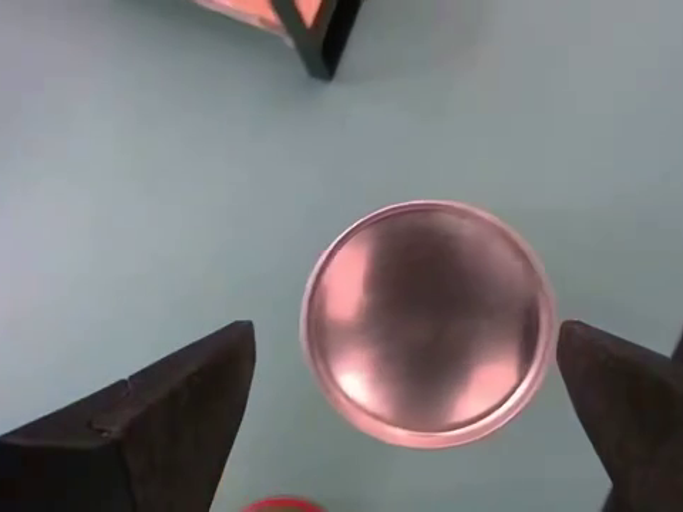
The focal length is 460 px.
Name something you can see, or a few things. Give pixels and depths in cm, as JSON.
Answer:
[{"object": "can", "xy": [427, 317], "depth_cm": 12.5}]

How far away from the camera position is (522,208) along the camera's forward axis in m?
0.209

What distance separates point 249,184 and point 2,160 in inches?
4.93

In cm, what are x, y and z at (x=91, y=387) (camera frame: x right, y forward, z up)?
(-12.5, 23.7, -6.6)

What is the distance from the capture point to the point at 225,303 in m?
0.227

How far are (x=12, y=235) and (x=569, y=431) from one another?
0.289 meters

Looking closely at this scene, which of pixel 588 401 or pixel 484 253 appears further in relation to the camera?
pixel 484 253

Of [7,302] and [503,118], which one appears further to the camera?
[7,302]

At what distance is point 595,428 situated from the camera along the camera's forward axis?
0.292 feet

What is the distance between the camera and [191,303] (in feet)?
0.750

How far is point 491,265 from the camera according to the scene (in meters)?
0.121

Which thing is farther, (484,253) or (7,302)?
(7,302)

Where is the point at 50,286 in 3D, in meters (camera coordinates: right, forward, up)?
(-0.145, 0.236, -0.015)

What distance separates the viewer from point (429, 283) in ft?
0.408

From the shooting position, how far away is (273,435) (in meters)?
0.228

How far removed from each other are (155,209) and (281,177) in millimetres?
64

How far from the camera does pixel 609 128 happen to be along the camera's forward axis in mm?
203

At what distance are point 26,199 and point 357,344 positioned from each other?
200 millimetres
